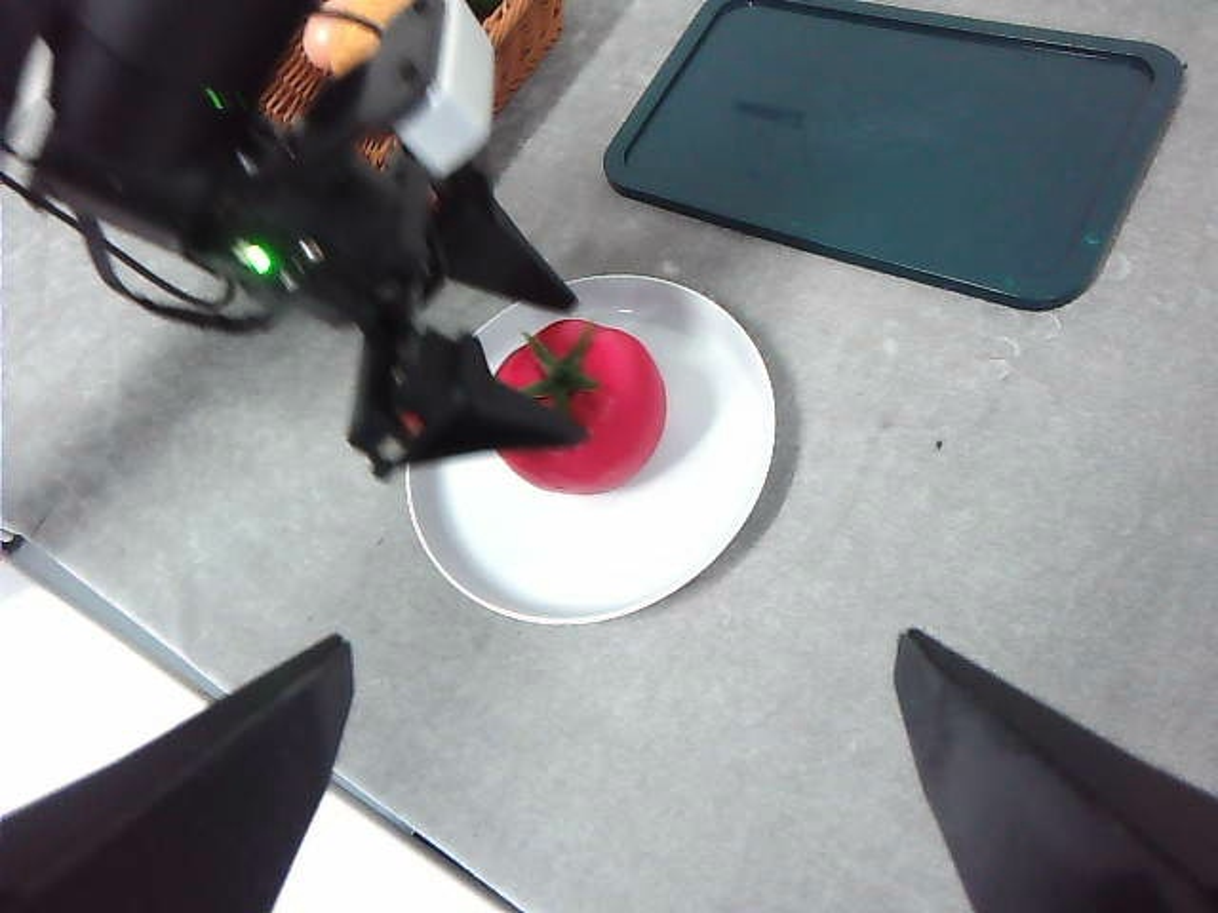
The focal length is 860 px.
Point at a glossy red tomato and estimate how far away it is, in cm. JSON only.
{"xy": [585, 369], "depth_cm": 36.9}
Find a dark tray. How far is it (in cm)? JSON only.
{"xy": [965, 156], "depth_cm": 43.6}
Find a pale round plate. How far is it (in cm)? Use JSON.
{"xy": [530, 552], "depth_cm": 41.0}
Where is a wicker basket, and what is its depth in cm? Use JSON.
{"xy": [522, 29], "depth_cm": 51.9}
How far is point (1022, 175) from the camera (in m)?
0.422
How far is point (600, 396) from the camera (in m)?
0.365
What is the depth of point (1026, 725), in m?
0.092
